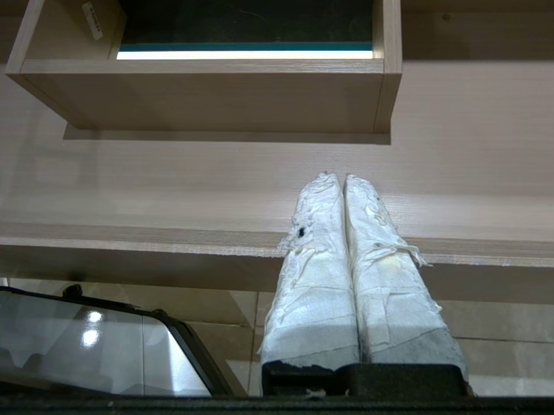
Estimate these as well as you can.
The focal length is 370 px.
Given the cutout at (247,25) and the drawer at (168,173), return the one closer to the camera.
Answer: The drawer
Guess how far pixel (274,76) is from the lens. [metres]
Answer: About 0.380m
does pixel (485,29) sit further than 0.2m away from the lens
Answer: Yes
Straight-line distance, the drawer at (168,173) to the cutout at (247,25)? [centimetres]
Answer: About 28.6cm
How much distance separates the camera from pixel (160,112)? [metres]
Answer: About 0.470m
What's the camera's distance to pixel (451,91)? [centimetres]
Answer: About 47.4cm
